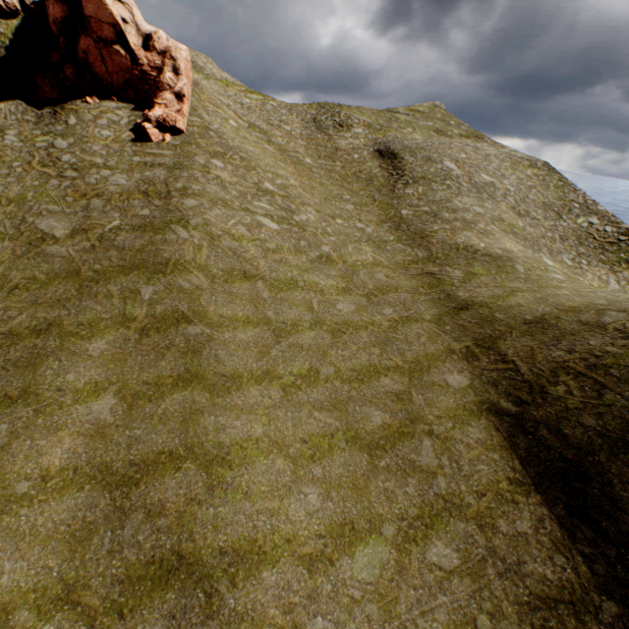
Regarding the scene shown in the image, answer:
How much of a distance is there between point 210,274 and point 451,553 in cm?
1554

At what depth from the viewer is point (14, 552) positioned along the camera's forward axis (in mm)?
8984

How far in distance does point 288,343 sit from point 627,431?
44.0ft

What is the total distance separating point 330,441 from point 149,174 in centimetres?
1992

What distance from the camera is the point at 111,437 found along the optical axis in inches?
447

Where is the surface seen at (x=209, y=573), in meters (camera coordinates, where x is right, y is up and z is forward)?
(-3.06, -7.57, 9.20)

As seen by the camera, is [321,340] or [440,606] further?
[321,340]

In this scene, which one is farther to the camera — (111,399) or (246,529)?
(111,399)

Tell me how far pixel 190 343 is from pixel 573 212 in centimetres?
4370

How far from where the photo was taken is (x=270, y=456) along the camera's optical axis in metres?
11.6

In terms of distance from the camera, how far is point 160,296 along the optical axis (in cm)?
1512

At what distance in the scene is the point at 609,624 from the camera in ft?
29.5

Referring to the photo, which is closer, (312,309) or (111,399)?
(111,399)

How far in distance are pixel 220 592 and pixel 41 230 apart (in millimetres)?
19113

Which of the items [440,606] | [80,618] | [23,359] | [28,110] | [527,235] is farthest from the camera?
[527,235]

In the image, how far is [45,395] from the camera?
11.8m

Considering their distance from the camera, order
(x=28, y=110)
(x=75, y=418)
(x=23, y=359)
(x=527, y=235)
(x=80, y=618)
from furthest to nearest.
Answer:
(x=527, y=235)
(x=28, y=110)
(x=23, y=359)
(x=75, y=418)
(x=80, y=618)

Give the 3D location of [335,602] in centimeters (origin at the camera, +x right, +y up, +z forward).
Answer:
(63, -863, 941)

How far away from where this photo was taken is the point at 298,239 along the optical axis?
21547 mm

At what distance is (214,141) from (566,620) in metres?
31.6

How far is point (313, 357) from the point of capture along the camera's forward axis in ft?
49.9

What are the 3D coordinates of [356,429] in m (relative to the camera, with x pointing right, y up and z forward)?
(1.74, -4.80, 13.08)

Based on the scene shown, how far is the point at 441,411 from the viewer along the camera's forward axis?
13.8 metres
